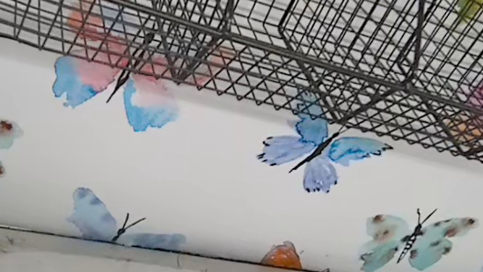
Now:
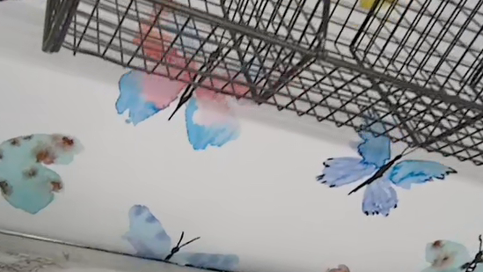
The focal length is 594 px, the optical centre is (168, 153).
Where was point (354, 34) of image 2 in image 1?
[282, 14]
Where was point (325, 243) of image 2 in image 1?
[270, 220]
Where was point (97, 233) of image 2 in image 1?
[41, 217]
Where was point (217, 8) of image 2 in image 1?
out of view
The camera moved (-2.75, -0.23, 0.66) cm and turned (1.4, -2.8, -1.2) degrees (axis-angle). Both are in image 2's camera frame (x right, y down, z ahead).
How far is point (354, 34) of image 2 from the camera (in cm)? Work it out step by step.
Same point in image 1: (282, 14)
Lens distortion: small, but non-square pixels can throw off triangulation
Depth ≈ 45.8 cm
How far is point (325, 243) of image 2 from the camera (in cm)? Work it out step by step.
Same point in image 1: (270, 220)
Lens distortion: small, but non-square pixels can throw off triangulation
Depth ≈ 62.2 cm
